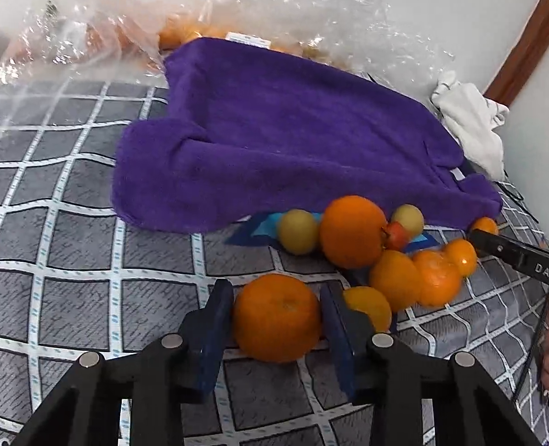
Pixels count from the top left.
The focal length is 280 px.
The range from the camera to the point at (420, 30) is 396 millimeters.
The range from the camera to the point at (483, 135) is 338 millimeters.
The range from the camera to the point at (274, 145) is 216 millimeters.
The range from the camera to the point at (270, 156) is 151 millimeters.
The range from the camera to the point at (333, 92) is 321 millimeters.
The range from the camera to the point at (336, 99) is 321 millimeters.
